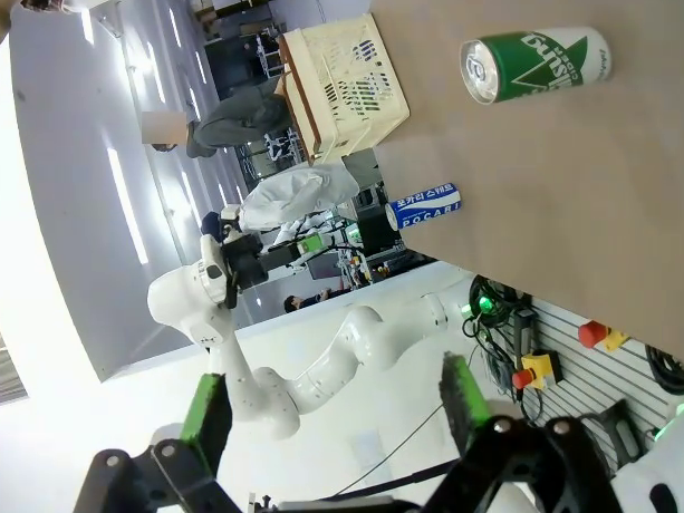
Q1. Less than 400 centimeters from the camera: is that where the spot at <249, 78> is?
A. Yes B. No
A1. B

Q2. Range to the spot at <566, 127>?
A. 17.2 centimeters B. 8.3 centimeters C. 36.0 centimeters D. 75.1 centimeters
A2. C

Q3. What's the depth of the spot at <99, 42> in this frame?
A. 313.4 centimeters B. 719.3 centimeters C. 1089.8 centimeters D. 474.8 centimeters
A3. A

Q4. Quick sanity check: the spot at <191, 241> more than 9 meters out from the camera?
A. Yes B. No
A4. B

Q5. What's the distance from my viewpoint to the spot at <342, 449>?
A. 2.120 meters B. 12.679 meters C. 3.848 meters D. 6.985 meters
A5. A

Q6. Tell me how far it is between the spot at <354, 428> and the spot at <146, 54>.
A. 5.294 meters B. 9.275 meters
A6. A

